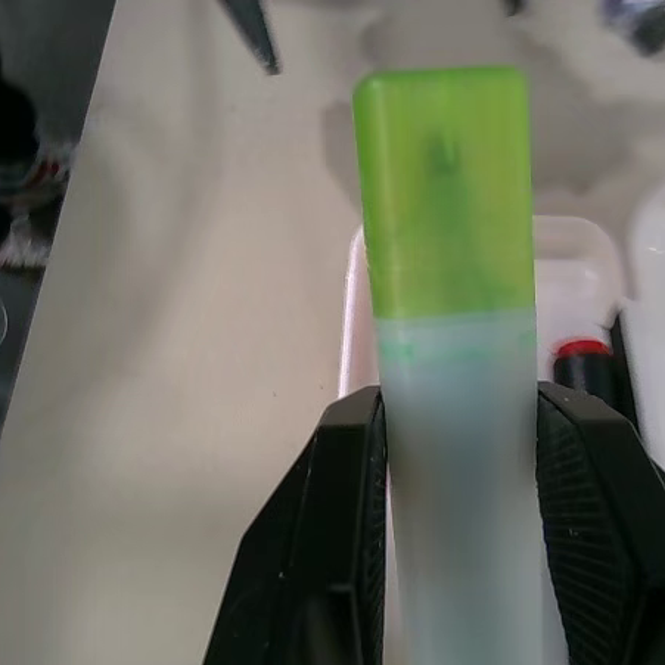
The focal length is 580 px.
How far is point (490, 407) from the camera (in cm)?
9.0
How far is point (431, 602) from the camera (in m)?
0.098
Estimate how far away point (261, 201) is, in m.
0.238
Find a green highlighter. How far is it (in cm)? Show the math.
Location: (441, 136)
Endpoints: (381, 392), (535, 386)
Span in pixels = sqrt((535 - 381)^2 + (392 - 386)^2) = 154 px
True span ≈ 2.4 cm
Depth = focal length * true span / span in pixels = 580 * 2.4 / 154 = 9.0 cm
